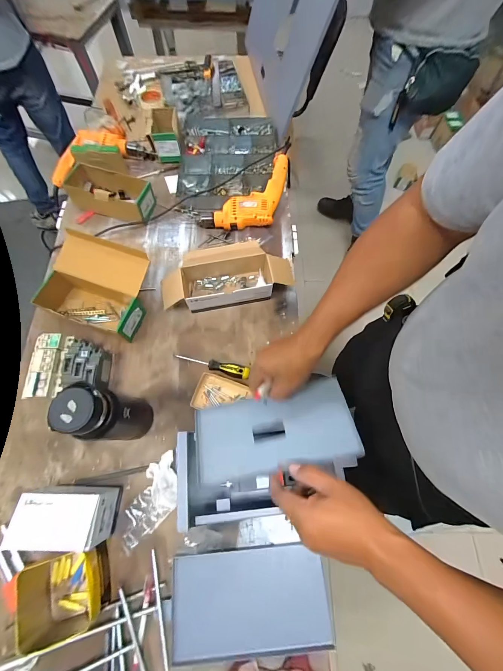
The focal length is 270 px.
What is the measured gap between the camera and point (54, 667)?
0.483 metres

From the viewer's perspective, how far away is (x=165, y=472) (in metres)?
0.571

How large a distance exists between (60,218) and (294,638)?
1184mm

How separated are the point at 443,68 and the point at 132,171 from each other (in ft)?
3.314

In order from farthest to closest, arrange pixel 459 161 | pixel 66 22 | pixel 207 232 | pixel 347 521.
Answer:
pixel 66 22 > pixel 207 232 > pixel 347 521 > pixel 459 161

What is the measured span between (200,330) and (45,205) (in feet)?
5.073

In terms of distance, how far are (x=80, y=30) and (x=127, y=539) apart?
186.7 centimetres

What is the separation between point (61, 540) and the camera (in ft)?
1.470

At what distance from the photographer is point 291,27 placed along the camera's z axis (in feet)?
3.113

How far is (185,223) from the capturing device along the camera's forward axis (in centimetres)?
83.9

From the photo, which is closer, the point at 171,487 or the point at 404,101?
the point at 171,487

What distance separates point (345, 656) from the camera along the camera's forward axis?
0.989m

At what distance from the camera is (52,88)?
1.205m

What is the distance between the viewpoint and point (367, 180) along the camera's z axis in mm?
1142

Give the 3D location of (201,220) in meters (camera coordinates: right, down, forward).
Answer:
(-0.151, -0.343, 0.809)

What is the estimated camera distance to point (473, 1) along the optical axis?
0.723 metres

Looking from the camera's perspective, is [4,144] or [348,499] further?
[4,144]

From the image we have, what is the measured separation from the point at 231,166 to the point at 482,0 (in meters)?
0.780

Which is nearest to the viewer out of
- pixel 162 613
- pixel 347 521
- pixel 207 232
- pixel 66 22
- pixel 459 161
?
pixel 459 161

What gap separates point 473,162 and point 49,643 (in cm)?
87.4

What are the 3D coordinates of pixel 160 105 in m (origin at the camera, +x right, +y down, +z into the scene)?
(-0.344, -0.875, 1.026)

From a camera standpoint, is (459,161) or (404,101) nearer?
(459,161)

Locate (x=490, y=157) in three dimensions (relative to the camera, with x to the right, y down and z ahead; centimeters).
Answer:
(19.2, -14.3, 21.7)
